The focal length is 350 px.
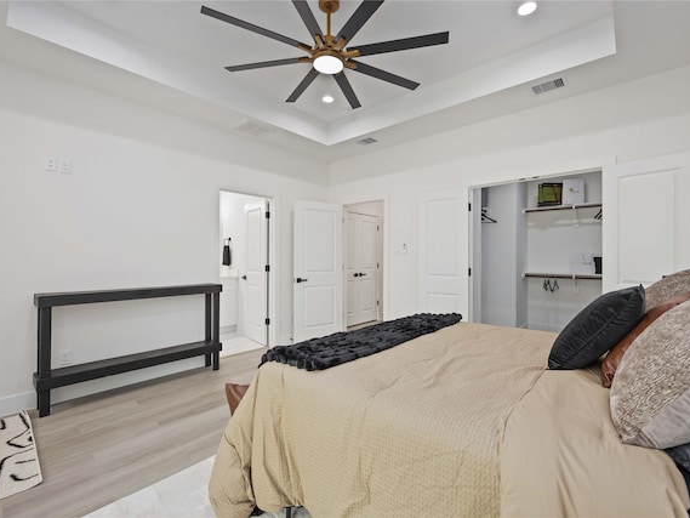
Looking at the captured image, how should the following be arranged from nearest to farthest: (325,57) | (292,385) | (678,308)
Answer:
(678,308) < (292,385) < (325,57)

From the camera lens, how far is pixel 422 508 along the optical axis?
3.54 feet

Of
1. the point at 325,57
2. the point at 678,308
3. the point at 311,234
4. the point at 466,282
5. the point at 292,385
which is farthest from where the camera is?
the point at 311,234

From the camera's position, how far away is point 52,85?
3.13 metres

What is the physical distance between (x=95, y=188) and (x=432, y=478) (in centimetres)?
373

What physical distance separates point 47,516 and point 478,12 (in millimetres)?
4053

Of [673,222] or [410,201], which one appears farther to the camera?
[410,201]

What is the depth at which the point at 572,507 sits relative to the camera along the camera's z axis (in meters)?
0.82

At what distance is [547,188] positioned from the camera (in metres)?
4.82

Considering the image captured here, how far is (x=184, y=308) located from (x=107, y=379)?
0.95 meters

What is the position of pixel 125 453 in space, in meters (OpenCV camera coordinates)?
(-1.42, 1.26, 2.29)

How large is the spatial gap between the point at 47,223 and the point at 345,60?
289 cm

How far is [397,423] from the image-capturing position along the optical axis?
1.18 metres

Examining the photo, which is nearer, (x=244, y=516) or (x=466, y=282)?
(x=244, y=516)

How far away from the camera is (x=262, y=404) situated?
161 cm

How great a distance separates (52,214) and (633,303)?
4.16m

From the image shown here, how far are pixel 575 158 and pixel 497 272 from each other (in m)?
2.27

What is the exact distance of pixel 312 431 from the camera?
1405 millimetres

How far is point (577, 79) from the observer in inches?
118

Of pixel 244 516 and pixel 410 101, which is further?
pixel 410 101

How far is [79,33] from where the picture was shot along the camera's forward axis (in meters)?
2.71

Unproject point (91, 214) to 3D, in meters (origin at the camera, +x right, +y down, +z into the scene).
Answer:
(-2.38, -0.42, 3.33)

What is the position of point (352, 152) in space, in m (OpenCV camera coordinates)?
(0.11, -1.58, 5.11)
